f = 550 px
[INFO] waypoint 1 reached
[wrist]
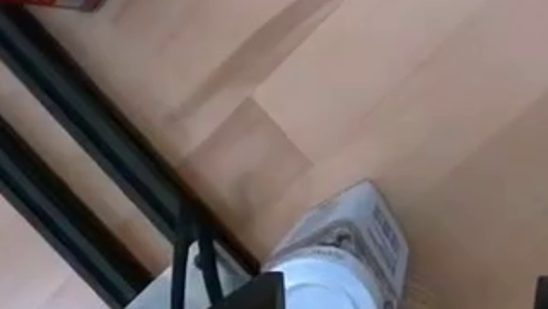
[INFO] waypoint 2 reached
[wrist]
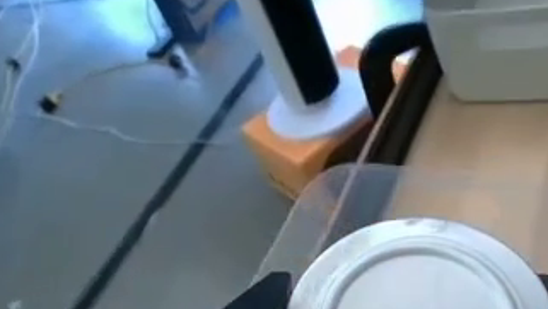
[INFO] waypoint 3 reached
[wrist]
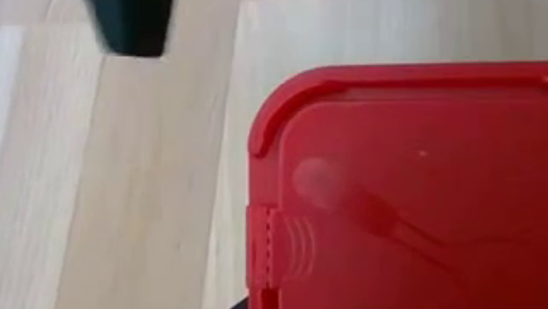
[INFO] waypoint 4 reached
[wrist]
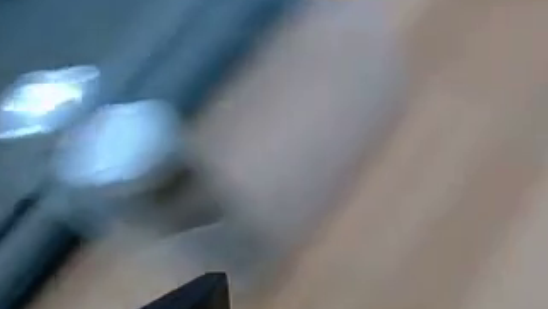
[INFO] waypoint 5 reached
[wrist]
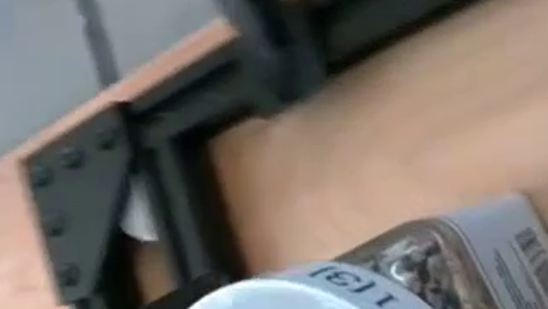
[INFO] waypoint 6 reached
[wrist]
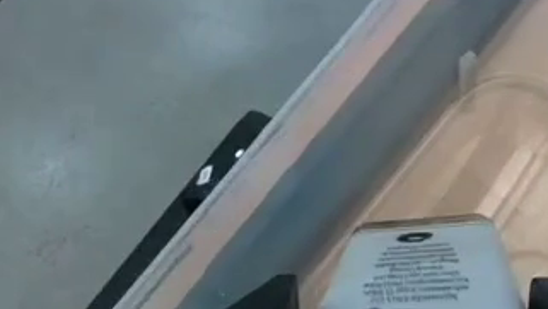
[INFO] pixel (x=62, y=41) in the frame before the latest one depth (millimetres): 1646
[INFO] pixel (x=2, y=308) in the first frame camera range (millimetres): 353
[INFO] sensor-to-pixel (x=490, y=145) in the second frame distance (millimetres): 374
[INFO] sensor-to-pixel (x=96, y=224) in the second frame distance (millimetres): 1978
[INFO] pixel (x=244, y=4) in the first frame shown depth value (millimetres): 281
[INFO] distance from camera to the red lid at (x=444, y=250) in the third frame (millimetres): 59
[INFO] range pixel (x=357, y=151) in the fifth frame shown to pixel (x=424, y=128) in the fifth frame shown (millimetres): 23
